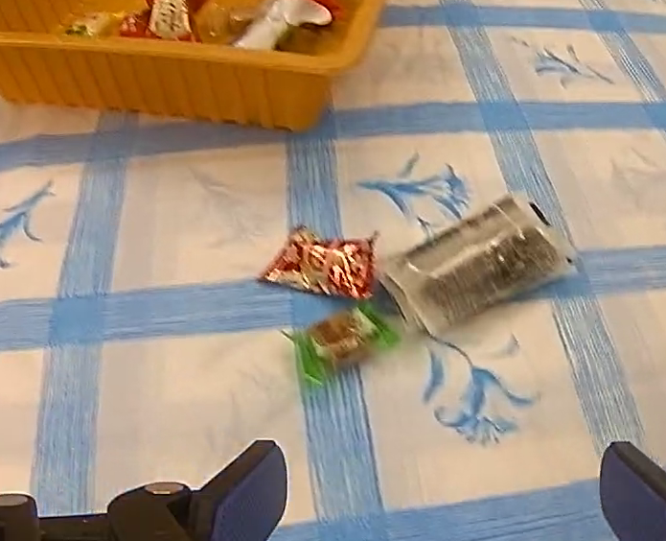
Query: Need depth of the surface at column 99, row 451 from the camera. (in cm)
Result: 27
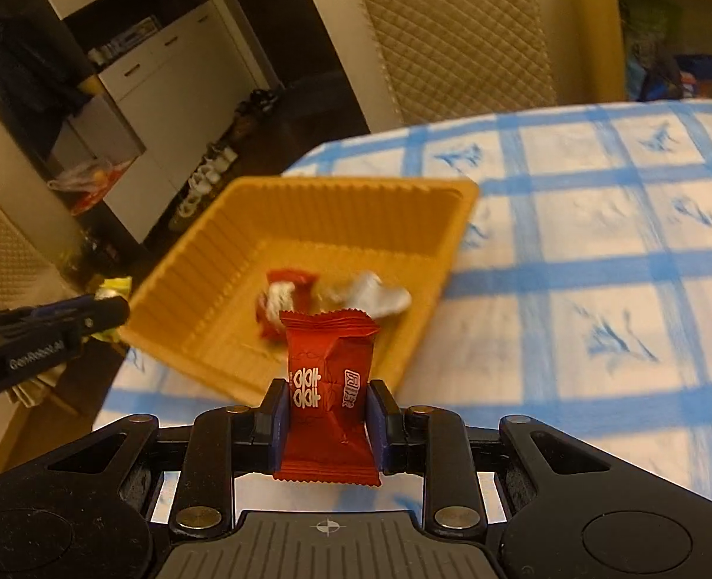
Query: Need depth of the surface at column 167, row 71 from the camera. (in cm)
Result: 210
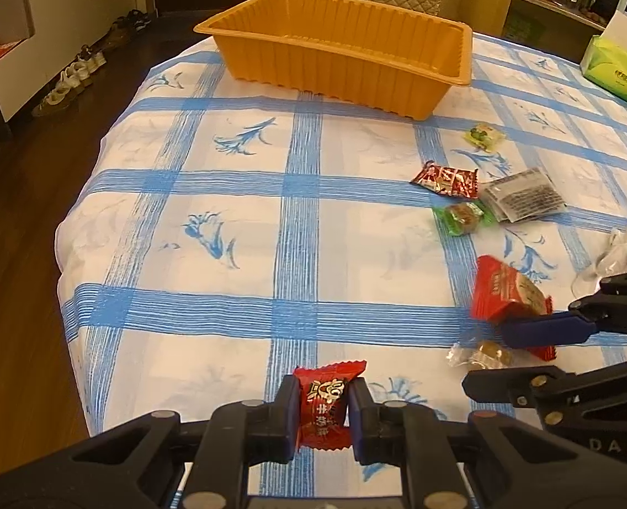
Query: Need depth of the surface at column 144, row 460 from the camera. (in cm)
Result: 7
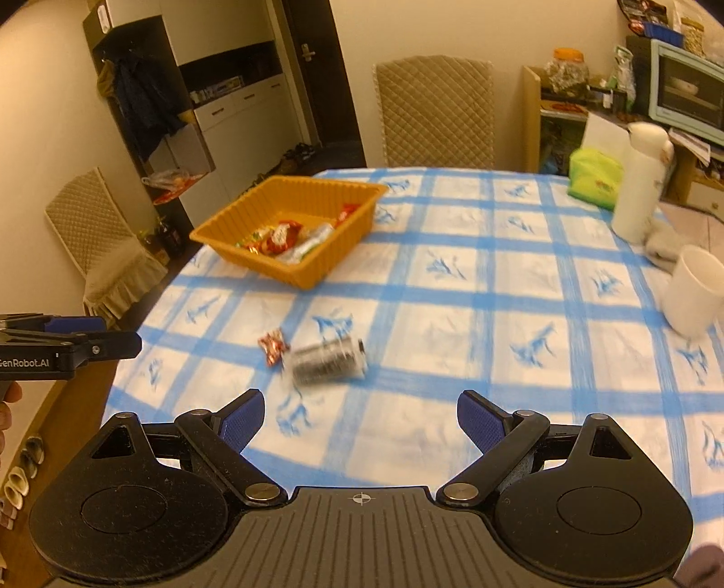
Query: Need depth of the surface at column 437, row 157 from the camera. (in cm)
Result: 116
